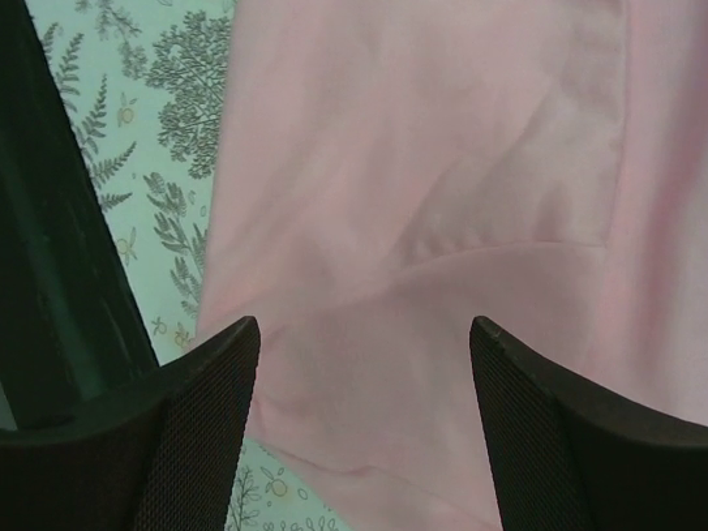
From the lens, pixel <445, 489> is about 0.243 metres away.
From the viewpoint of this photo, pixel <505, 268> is 0.226 metres away.
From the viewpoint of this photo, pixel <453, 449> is 0.240 metres away.
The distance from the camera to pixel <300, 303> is 0.259 metres.
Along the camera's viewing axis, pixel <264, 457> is 0.275 metres out.
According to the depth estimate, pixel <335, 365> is 0.256 metres from the camera.
